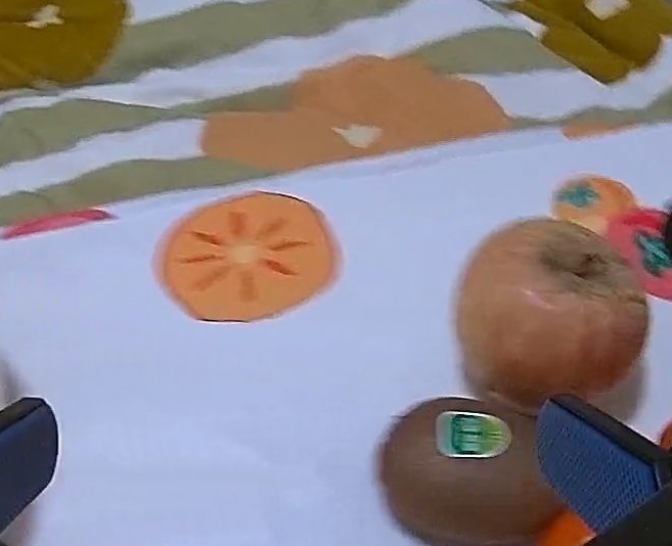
What's the depth of the spot at (x=182, y=125) in this frame?
A: 723 millimeters
B: 1136 millimeters
Answer: A
Which of the two, the spot at (x=44, y=18) or the spot at (x=235, y=493), is further from the camera?
A: the spot at (x=44, y=18)
B: the spot at (x=235, y=493)
Answer: A
Now find how far the spot at (x=433, y=438) is from the spot at (x=182, y=125).
A: 556 millimeters
B: 990 millimeters
C: 312 millimeters
Answer: A
Estimate the real-world distance between the spot at (x=243, y=49) and the spot at (x=182, y=491).
A: 617 millimeters
B: 420 millimeters
C: 1334 millimeters
D: 907 millimeters
Answer: A
What is the Euclidean distance between the spot at (x=259, y=33) and the spot at (x=44, y=18)?
A: 300 millimeters
B: 548 millimeters
C: 165 millimeters
D: 999 millimeters
Answer: A
Is the spot at (x=182, y=491) or the spot at (x=243, y=49) the nearer one?
A: the spot at (x=243, y=49)
B: the spot at (x=182, y=491)
Answer: B
